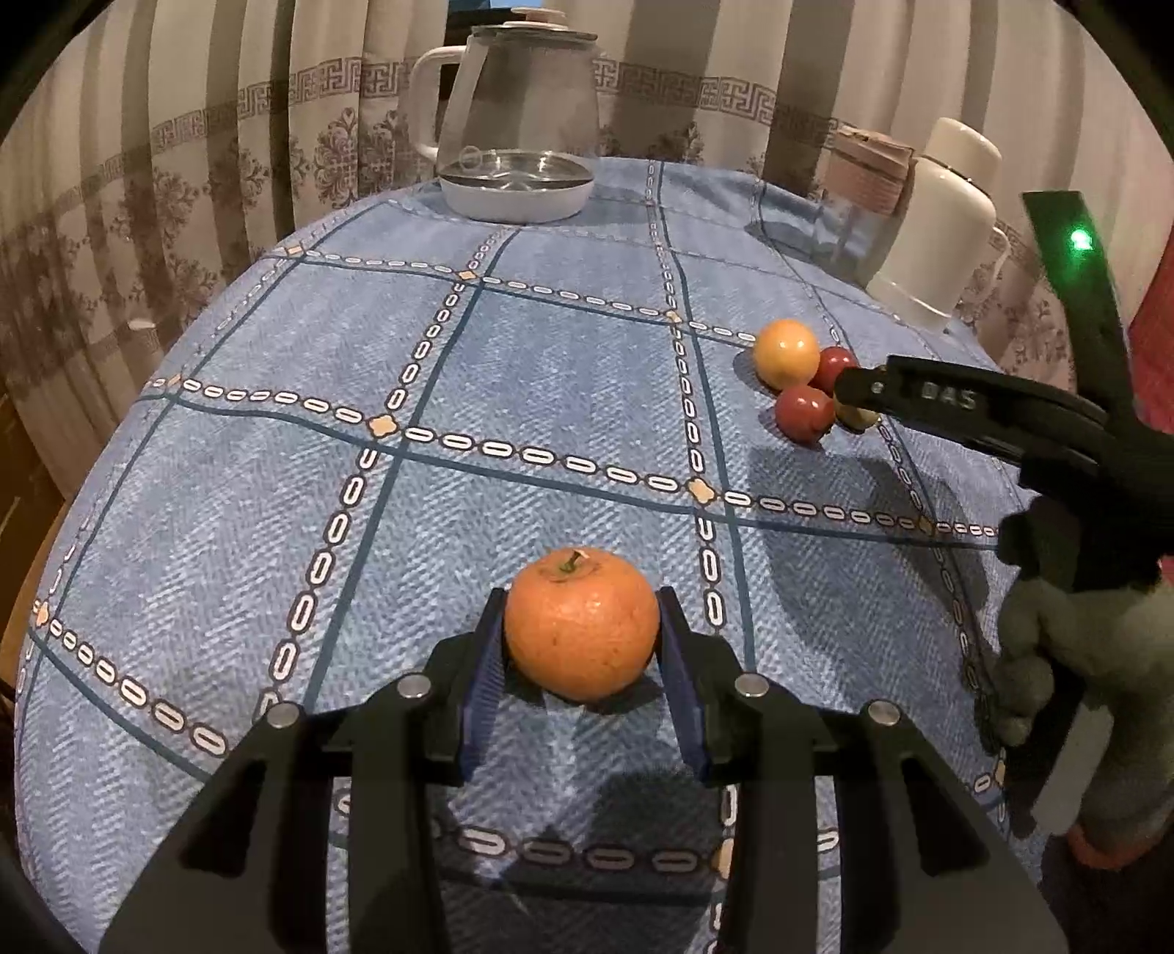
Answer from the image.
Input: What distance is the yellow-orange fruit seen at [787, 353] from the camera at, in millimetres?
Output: The camera sees the yellow-orange fruit seen at [787, 353] at a depth of 207 millimetres.
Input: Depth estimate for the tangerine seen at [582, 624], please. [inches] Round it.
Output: The distance between the lens and the tangerine seen at [582, 624] is 4 inches.
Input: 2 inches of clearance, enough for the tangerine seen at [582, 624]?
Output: yes
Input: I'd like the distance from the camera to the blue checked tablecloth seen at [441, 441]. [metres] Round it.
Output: From the lens, the blue checked tablecloth seen at [441, 441] is about 0.17 metres away.
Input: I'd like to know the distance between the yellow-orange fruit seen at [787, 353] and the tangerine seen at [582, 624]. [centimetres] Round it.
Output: The straight-line distance between the yellow-orange fruit seen at [787, 353] and the tangerine seen at [582, 624] is 18 centimetres.
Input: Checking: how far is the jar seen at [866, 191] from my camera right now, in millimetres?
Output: The camera is separated from the jar seen at [866, 191] by 308 millimetres.
